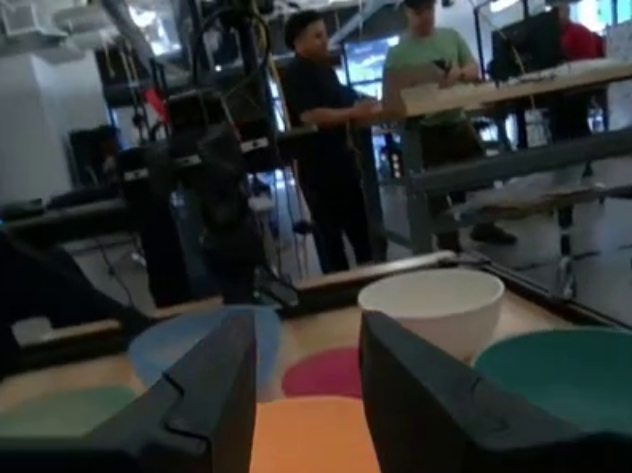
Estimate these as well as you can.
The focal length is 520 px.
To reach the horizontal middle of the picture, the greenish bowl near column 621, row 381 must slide left.
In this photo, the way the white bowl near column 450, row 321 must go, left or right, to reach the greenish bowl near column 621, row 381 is right.
